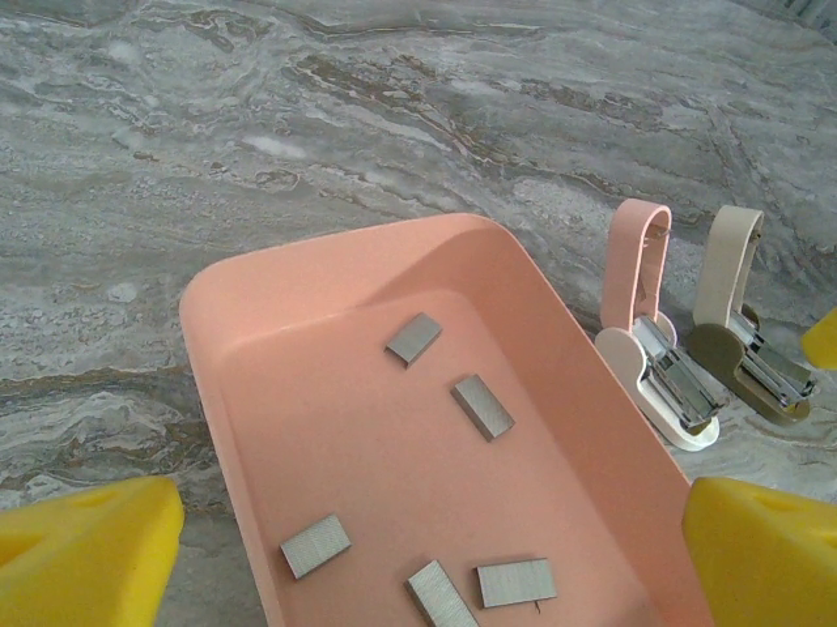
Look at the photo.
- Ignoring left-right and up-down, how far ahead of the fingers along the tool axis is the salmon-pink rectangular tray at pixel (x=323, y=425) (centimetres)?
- 8.7 cm.
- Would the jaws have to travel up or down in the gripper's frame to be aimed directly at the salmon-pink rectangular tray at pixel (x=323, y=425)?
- Down.
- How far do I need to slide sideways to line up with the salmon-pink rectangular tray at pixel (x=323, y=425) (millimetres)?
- 40 mm to the left.
